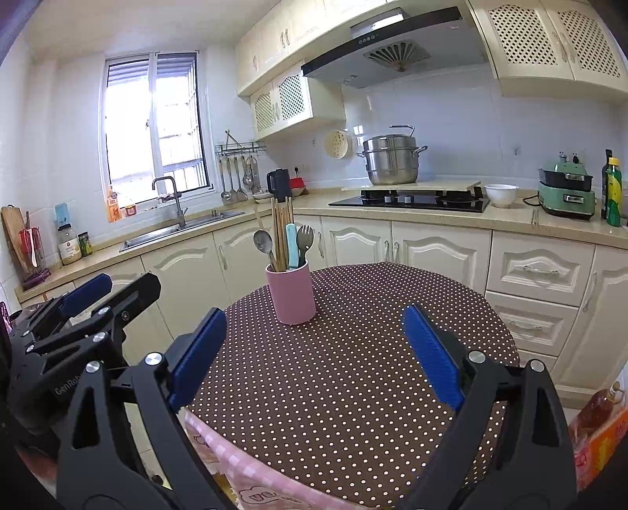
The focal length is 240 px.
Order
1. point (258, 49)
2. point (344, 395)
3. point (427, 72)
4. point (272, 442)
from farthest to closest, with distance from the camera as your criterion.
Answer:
point (258, 49)
point (427, 72)
point (344, 395)
point (272, 442)

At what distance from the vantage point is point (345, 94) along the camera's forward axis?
149.3 cm

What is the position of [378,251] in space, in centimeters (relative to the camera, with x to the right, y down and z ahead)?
(27.0, 4.5, 101.5)

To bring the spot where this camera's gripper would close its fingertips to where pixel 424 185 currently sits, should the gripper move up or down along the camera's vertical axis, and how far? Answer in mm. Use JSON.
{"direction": "up", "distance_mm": 278}

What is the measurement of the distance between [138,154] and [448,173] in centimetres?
211.7

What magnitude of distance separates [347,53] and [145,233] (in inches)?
64.87

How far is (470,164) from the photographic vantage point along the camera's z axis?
106.9 cm

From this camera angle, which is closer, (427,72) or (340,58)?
(340,58)

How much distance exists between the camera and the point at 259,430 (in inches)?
8.46

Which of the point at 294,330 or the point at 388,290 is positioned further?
the point at 388,290

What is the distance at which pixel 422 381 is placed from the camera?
0.253 m

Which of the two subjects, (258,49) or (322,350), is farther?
(258,49)

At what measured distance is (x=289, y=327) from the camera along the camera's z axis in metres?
0.429

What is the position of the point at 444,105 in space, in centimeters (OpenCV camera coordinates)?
(71.9, -75.6, 105.2)

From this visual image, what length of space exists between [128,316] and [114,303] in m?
0.011

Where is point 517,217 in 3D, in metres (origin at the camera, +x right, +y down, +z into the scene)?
(0.670, -0.079, 0.595)

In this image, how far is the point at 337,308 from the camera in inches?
18.72

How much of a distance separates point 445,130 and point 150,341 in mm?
2013

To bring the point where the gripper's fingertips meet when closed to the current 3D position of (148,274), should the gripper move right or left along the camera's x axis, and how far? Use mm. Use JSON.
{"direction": "left", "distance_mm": 103}

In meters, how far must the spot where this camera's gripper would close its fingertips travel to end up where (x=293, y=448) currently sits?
0.200

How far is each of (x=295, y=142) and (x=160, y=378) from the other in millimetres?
2162

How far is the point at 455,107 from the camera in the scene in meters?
1.011

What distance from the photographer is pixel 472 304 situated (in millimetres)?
381

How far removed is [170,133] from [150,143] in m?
0.180

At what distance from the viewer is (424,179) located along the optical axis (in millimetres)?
1220

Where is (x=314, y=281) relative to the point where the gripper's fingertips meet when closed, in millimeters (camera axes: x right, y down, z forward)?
(-4, 64, 477)

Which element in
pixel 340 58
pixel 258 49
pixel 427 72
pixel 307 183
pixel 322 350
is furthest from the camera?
pixel 307 183
